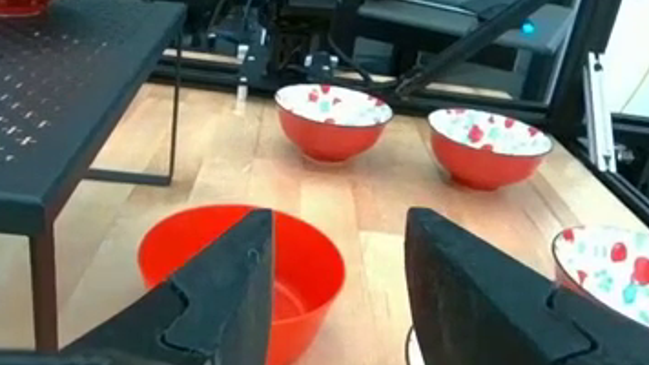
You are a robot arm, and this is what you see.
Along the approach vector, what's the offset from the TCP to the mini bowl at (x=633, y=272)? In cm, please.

21.7 centimetres more.

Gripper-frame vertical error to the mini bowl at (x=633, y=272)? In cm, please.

The gripper's vertical error to the mini bowl at (x=633, y=272), expressed in its own frame, is 15.1 centimetres down.

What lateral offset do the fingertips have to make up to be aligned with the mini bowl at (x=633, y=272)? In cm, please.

21.1 centimetres right to line up with the mini bowl at (x=633, y=272).

